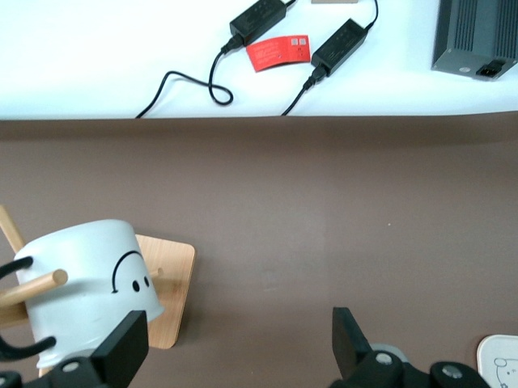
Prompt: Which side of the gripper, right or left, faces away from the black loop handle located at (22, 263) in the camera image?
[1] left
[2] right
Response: [2] right

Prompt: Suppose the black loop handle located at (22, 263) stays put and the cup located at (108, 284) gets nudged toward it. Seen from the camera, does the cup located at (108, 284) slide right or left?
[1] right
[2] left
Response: [2] left

